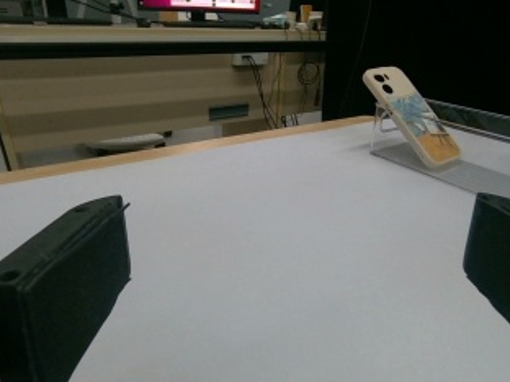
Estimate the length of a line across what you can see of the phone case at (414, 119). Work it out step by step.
Real span ≈ 16.4 cm
Endpoints: (377, 69), (446, 162)
Span in the image = √((446 - 377)² + (162 - 69)²) = 116 px
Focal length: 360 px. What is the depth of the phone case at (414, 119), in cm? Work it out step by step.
Depth = focal length × real span / span in the image = 360 × 16.4 / 116 = 50.9 cm
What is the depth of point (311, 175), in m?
0.440
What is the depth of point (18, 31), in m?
1.130
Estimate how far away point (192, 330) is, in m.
0.217
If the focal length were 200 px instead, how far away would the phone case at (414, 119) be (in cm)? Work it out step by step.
Depth = focal length × real span / span in the image = 200 × 16.4 / 116 = 28.3 cm
